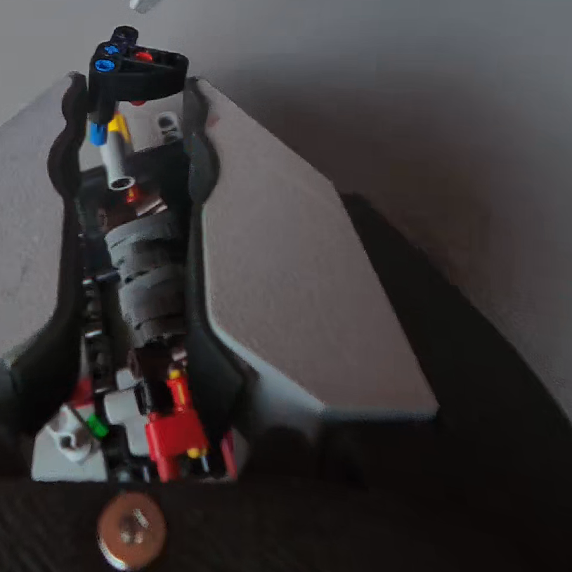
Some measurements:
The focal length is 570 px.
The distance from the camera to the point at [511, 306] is 18.2 cm.
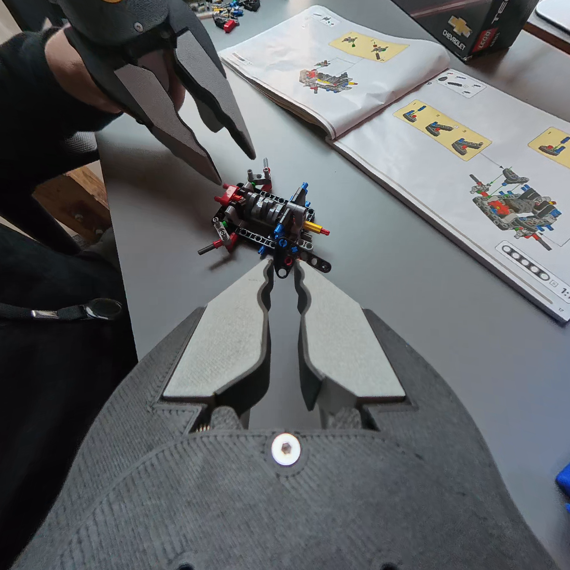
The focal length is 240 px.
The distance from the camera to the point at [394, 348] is 7.8 cm.
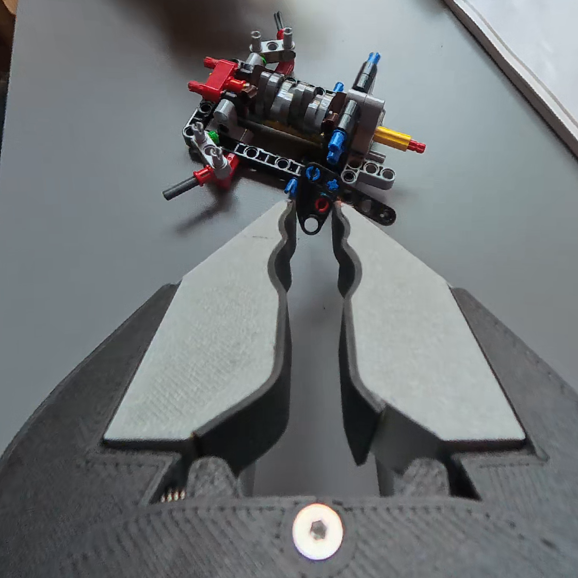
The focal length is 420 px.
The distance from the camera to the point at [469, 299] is 9.0 cm.
